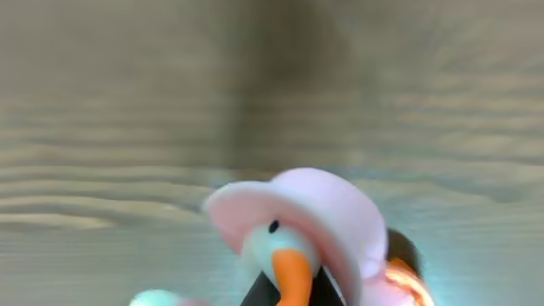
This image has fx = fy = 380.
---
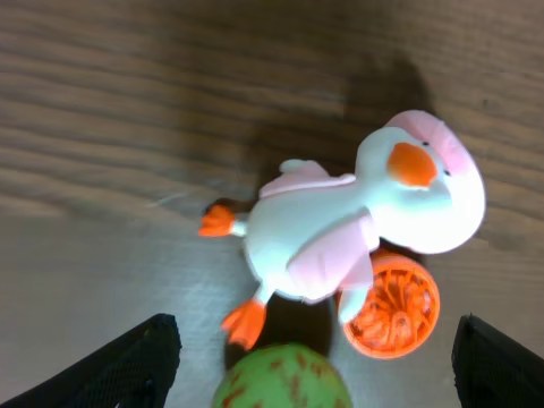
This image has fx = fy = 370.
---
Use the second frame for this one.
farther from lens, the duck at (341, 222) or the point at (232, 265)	the point at (232, 265)
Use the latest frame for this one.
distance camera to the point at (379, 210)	14.2 cm
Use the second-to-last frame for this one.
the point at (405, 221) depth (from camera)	21.4 cm
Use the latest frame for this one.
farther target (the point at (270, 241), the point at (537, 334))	the point at (537, 334)
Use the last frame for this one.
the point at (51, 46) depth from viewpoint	17.0 cm
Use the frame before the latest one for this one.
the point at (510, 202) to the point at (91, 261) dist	25.1 cm
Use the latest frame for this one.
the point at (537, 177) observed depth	19.1 cm
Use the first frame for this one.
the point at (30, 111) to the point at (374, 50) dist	20.6 cm
